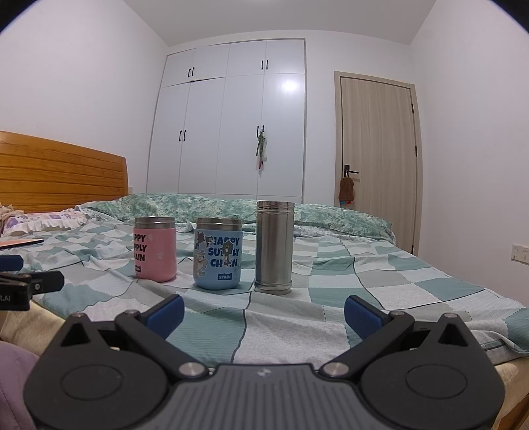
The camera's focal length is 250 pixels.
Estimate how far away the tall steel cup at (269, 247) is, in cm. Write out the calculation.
Physical size ~ 5.8 cm
Endpoints: (256, 247), (292, 248)
Apparent size = sqrt((292 - 256)**2 + (248 - 247)**2) = 36 px
Depth = focal length * physical size / apparent size = 250 * 5.8 / 36 = 40.3 cm
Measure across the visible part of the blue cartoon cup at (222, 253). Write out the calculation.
Physical size ~ 7.9 cm
Endpoints: (193, 252), (241, 255)
Apparent size = sqrt((241 - 193)**2 + (255 - 252)**2) = 48 px
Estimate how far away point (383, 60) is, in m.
1.979
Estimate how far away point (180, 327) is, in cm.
23.6
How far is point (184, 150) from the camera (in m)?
2.408
